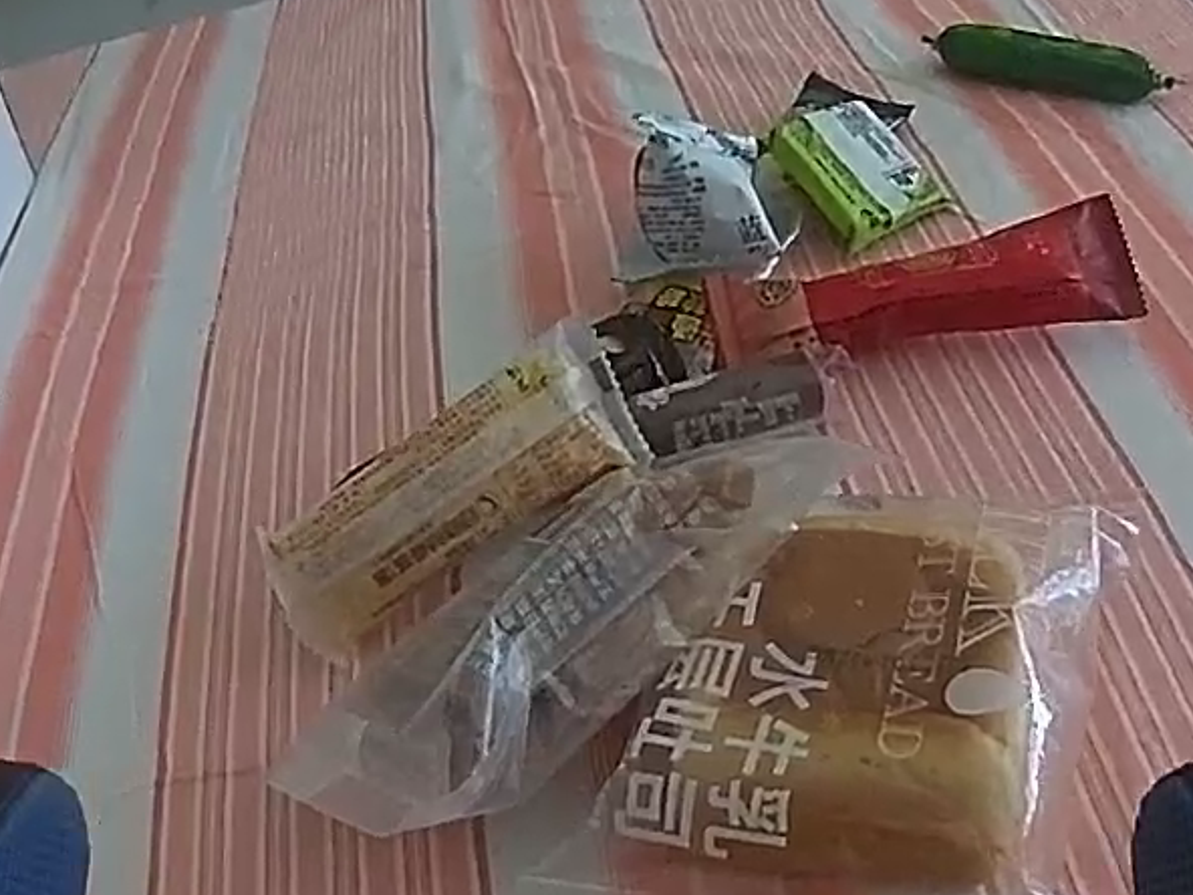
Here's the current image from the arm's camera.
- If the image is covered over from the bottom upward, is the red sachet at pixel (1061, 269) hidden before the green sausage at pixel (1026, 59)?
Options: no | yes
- yes
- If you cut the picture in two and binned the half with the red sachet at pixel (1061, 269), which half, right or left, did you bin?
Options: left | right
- right
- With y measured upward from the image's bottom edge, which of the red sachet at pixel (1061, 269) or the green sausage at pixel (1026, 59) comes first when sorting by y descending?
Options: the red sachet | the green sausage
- the green sausage
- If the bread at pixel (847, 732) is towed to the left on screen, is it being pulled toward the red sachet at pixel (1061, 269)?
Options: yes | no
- no
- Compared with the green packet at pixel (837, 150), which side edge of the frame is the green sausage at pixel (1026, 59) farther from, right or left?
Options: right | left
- left
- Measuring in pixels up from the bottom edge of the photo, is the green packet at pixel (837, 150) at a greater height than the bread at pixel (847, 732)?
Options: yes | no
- yes
